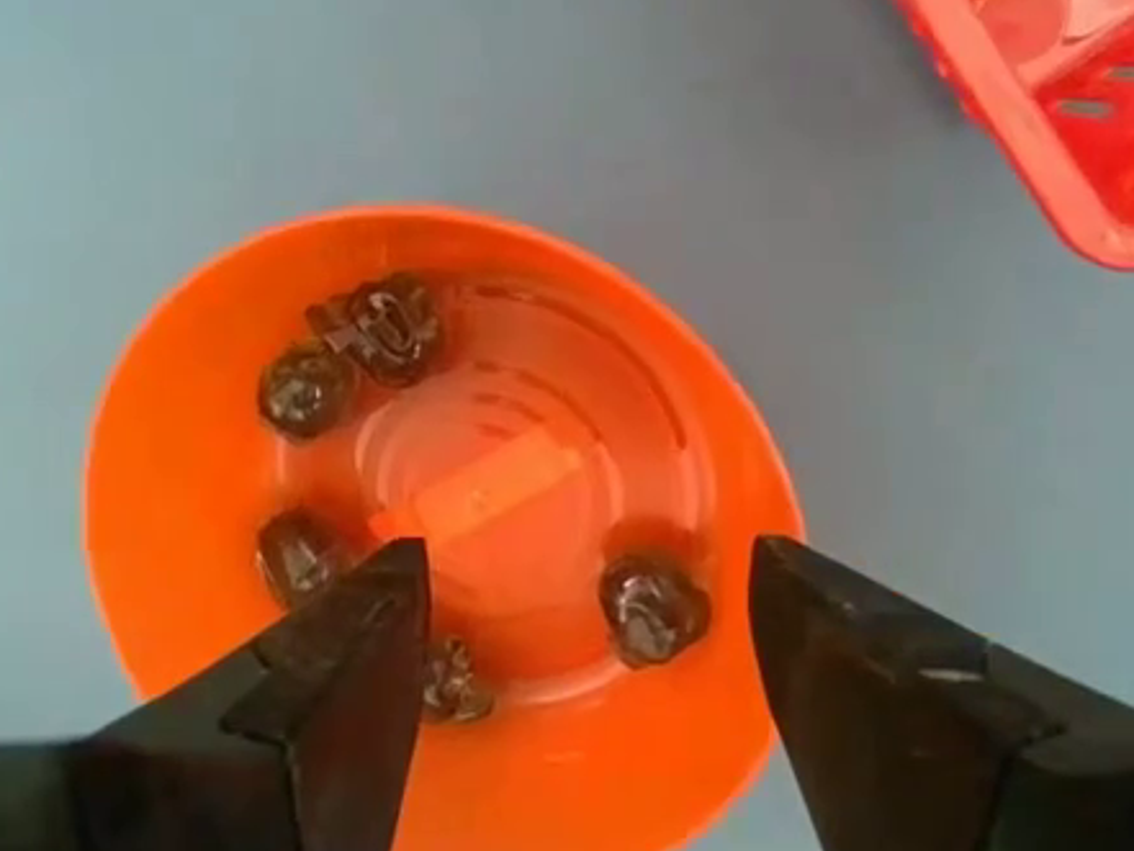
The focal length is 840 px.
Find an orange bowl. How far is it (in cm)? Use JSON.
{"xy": [582, 399], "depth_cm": 15.7}
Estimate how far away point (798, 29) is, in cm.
13.4
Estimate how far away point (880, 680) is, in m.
0.077
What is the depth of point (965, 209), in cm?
13.6
